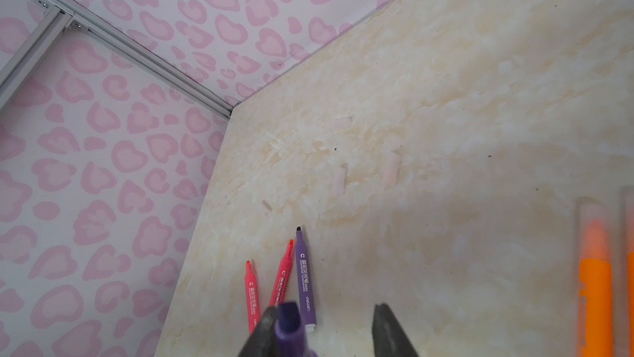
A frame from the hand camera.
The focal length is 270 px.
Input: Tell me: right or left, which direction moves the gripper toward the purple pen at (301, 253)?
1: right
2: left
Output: 2
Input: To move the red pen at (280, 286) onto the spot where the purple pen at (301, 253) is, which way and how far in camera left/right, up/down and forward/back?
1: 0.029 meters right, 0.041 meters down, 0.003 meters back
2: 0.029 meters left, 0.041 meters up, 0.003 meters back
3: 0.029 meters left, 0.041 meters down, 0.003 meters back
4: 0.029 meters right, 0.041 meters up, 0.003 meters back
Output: 4
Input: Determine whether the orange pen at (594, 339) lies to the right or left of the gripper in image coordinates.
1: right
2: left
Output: 1
